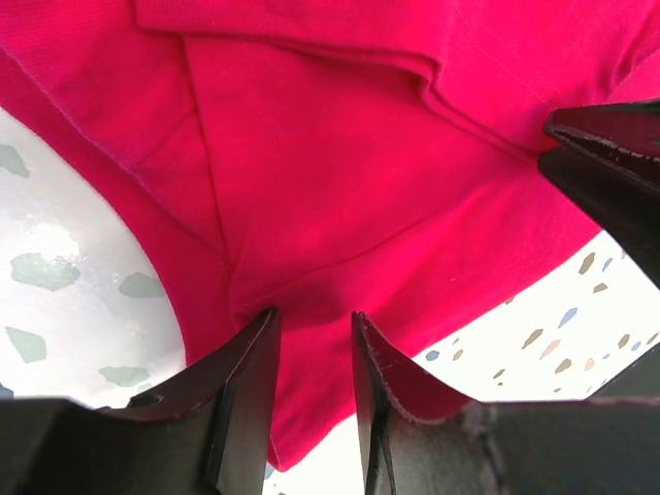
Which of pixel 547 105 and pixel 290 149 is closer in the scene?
pixel 290 149

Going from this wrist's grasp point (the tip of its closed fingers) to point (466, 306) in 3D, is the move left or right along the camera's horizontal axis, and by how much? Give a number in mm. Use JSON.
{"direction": "right", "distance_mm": 65}

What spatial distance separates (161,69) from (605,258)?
0.891ft

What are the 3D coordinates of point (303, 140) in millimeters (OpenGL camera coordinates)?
(-10, 33, -119)

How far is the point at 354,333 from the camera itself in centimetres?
12.5

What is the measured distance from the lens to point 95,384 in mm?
134

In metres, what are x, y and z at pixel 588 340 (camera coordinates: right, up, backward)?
(0.191, -0.068, -0.301)

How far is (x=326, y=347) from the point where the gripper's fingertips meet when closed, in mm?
20

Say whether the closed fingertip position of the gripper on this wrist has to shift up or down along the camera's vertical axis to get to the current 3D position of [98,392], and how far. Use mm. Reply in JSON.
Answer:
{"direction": "down", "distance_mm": 24}

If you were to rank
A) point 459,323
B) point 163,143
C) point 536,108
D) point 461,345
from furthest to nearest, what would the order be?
point 461,345 > point 459,323 > point 536,108 > point 163,143

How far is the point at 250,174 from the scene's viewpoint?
0.381 ft

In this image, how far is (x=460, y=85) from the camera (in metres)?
0.128

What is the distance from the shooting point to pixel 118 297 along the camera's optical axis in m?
0.124

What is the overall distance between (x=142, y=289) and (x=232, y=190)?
0.044 meters

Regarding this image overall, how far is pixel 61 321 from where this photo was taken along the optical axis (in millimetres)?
120

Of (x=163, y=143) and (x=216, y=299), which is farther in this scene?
(x=216, y=299)

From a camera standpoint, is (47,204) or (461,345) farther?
(461,345)

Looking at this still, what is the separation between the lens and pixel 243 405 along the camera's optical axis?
84mm

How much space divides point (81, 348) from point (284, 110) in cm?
9.7

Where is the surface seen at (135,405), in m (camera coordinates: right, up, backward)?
(-0.034, -0.026, -0.067)

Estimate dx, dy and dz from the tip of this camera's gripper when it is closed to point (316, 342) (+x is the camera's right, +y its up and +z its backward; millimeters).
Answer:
(0, -12, -11)

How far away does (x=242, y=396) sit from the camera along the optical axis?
0.273 ft

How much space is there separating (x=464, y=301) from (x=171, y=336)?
118 mm

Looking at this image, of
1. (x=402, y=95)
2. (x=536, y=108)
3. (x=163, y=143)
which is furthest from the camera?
(x=536, y=108)

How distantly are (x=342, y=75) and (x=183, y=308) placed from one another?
0.089 metres

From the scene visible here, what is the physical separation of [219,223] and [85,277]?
0.042 metres

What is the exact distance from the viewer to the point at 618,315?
0.305 meters
